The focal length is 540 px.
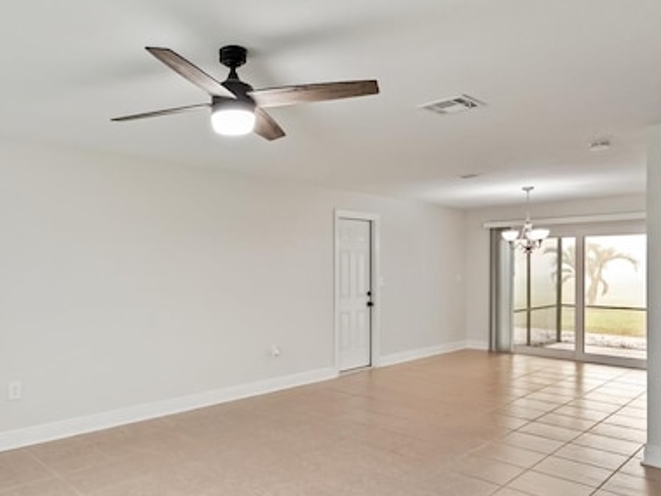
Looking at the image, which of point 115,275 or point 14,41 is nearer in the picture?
point 14,41

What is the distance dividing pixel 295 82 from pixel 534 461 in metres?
3.16

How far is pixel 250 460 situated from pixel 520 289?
6583mm

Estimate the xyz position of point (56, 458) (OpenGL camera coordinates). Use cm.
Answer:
(-199, -154, -363)

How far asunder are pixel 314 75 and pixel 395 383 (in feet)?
15.1

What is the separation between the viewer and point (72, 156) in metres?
4.21

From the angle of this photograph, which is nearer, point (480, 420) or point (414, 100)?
point (414, 100)

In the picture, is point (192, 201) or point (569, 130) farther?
point (192, 201)

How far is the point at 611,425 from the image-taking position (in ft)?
17.3

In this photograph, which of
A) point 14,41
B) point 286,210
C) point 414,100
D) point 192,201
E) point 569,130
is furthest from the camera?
point 286,210

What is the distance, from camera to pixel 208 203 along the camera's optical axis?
531 cm

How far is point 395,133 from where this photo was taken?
4.18 meters

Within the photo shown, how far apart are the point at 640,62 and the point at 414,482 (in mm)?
2710

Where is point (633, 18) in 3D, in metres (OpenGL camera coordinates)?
(1.21, 0.93, -2.44)

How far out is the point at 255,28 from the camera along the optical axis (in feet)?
7.39

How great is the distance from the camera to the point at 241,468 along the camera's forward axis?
3.66m

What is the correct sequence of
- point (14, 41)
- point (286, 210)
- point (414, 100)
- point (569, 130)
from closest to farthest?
point (14, 41), point (414, 100), point (569, 130), point (286, 210)

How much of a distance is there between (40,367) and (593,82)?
422cm

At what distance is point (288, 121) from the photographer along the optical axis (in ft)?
12.2

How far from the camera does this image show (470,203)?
876cm

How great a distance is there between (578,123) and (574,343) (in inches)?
218

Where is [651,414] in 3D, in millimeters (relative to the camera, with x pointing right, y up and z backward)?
(2240, -1192, -4275)

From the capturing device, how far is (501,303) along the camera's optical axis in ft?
30.8
